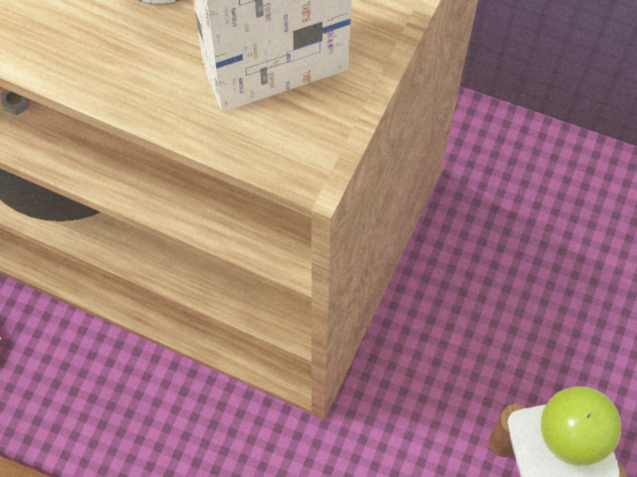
How distant is the nut at 14,107 from the spot at 197,174?
My estimate is 157 mm.

Which is farther away in this picture, the spot at 503,424 or the spot at 197,174?
The spot at 503,424 is more distant.

Camera distance of the spot at 429,379?
1279 mm from the camera.

